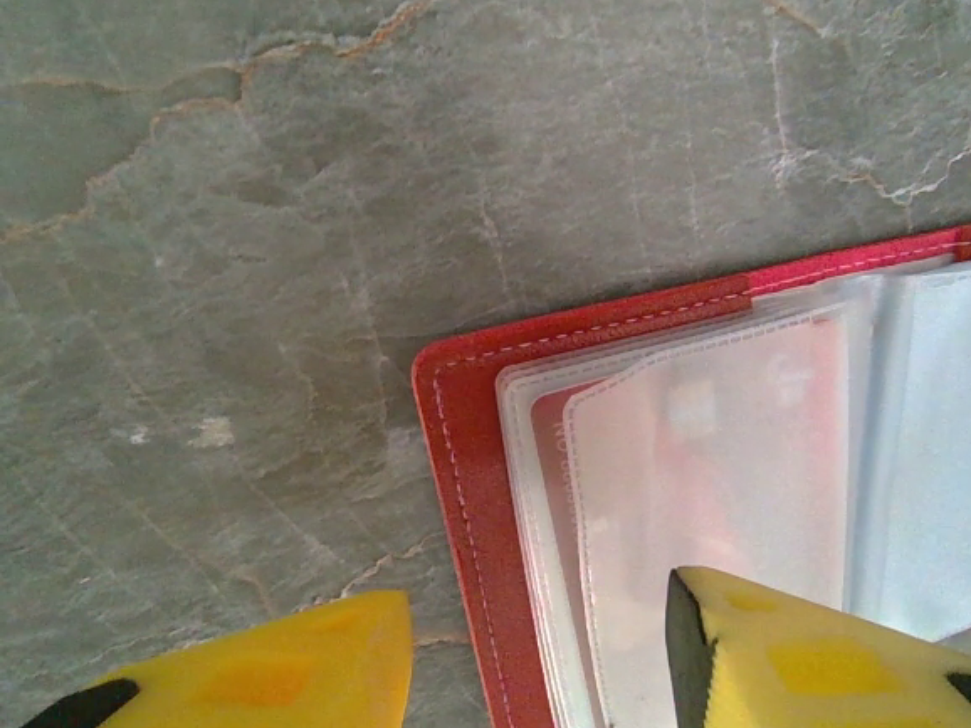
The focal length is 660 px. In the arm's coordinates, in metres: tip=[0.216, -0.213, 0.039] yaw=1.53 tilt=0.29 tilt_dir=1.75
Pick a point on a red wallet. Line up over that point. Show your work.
Red wallet: at (457, 369)
Going straight down, the gripper lands at: (500, 511)
Gap right in the image ≈ -0.005 m
Gap up in the image ≈ 0.026 m
Image right, in the arm's axes = (cos(yaw), sin(yaw)) = (cos(1.53), sin(1.53)) = (0.041, 0.999)
Image up, in the arm's axes = (-sin(yaw), cos(yaw)) = (-0.999, 0.041)
Move = gap right × image right + gap up × image up = -0.005 × (0.041, 0.999) + 0.026 × (-0.999, 0.041) = (-0.026, -0.004) m
Target = tip + move = (0.216, -0.213) + (-0.026, -0.004) = (0.190, -0.217) m
Length of the move = √((-0.026)² + (-0.004)²) = 0.026 m
Lined up before moving (within 0.02 m)? 0.026 ≥ 0.02, so no
